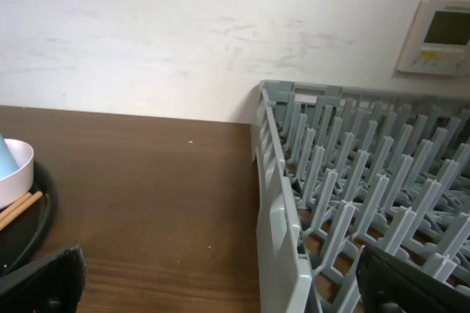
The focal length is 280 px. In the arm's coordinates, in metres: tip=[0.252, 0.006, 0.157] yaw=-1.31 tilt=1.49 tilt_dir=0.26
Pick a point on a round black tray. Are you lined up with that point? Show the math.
Round black tray: pixel (5, 253)
Where the gripper would land if it went straight down: below the picture
Offset right in the picture: about -0.212 m
Offset up in the picture: about 0.138 m
Picture right, in the arm's axes = (cos(yaw), sin(yaw)) = (cos(-1.31), sin(-1.31)) = (0.258, -0.966)
Picture up, in the arm's axes = (-sin(yaw), cos(yaw)) = (0.966, 0.258)
Move = offset right * picture right + offset up * picture up = -0.212 * (0.258, -0.966) + 0.138 * (0.966, 0.258) = (0.079, 0.240) m
Goal = tip + move = (0.252, 0.006) + (0.079, 0.240) = (0.331, 0.246) m
Distance to move = sqrt(0.079^2 + 0.240^2) = 0.253 m
Lined up (within 0.02 m)? 0.253 >= 0.02, so no
